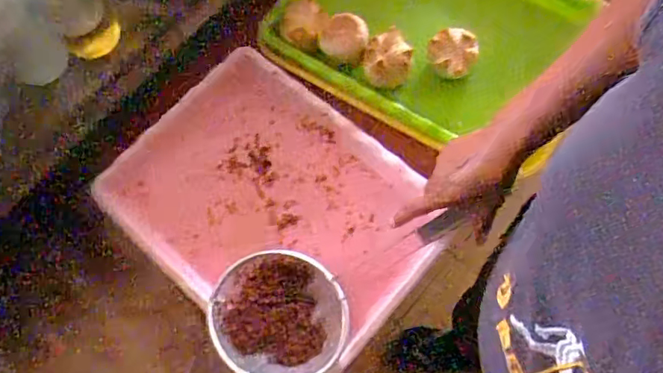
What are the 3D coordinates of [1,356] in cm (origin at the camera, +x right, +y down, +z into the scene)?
(-36.2, 18.6, 58.3)

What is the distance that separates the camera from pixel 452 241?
1.904ft

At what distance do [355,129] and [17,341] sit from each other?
451 millimetres

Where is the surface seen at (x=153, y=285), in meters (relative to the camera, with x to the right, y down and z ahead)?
(-0.208, 0.116, 0.623)

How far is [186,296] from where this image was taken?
0.609m

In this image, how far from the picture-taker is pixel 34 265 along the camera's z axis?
58.9 cm

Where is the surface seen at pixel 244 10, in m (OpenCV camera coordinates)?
(-0.117, -0.237, 0.714)

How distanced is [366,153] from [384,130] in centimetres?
3.5

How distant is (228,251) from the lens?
635mm

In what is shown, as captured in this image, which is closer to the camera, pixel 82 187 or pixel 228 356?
pixel 228 356

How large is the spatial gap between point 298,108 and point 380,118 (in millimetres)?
106

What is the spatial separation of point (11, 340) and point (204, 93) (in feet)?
1.191

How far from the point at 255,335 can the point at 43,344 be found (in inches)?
9.56

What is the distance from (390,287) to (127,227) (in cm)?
31.8

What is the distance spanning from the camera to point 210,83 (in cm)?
69.8

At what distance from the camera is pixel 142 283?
62.2 centimetres

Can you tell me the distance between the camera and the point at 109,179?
0.645m

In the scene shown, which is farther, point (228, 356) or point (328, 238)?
point (328, 238)

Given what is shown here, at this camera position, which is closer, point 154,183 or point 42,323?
point 42,323

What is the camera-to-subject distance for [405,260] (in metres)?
0.599

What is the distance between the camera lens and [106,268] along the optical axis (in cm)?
61.7
